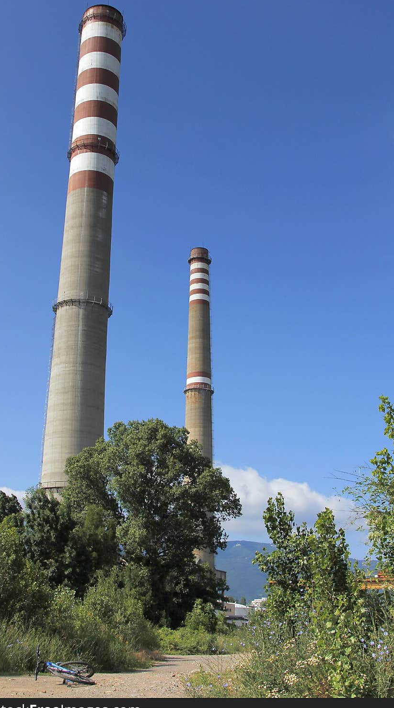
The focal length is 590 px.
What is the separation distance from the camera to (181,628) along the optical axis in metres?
27.9

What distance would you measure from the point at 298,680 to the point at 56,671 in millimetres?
5437

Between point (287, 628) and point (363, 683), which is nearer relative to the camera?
point (363, 683)

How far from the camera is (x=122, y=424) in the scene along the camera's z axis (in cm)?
3465

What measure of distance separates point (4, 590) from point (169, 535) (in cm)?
1895

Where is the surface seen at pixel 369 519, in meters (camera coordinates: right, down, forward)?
(2.79, 2.68, 9.54)

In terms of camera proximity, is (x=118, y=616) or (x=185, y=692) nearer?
(x=185, y=692)

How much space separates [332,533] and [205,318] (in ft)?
190

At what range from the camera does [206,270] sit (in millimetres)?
68536

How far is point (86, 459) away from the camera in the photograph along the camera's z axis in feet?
111

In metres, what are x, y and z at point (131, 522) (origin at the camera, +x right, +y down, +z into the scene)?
(-3.43, 8.79, 30.67)

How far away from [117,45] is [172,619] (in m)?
39.9

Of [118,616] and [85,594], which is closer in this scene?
[118,616]

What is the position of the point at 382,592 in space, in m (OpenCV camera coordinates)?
(2.80, 3.59, 8.87)

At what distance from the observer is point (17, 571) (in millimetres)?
14355

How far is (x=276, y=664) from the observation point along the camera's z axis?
799 cm

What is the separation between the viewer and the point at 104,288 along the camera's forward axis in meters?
41.2

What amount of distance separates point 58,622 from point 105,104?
3730cm

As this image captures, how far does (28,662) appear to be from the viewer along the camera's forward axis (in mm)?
12198

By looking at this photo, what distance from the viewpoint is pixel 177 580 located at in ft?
102

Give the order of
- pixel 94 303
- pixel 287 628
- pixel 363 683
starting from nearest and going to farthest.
pixel 363 683
pixel 287 628
pixel 94 303

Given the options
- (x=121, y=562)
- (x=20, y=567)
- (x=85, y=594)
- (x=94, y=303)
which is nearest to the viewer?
(x=20, y=567)

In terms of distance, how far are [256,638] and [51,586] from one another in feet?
58.3
